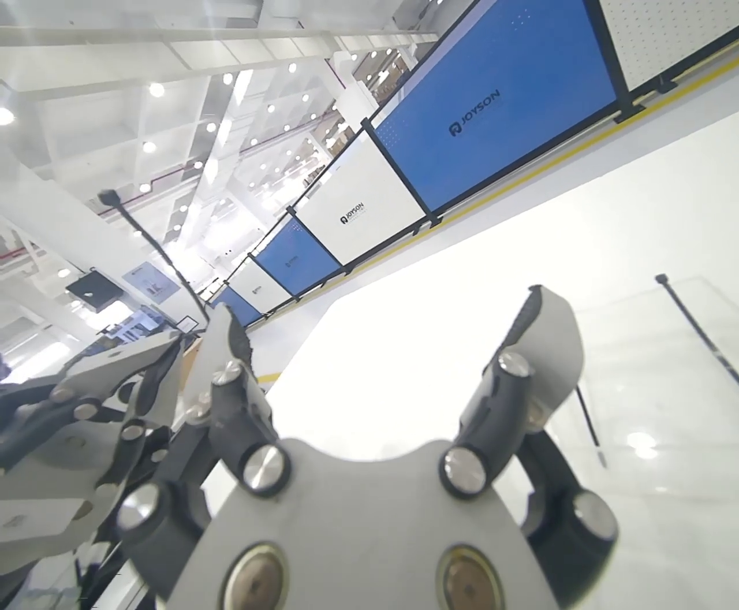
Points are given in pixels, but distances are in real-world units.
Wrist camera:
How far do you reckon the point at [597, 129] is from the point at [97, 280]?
roughly 6.19 m
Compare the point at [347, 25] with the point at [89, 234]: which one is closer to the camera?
the point at [89, 234]
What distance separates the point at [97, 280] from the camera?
roughly 3.94 m
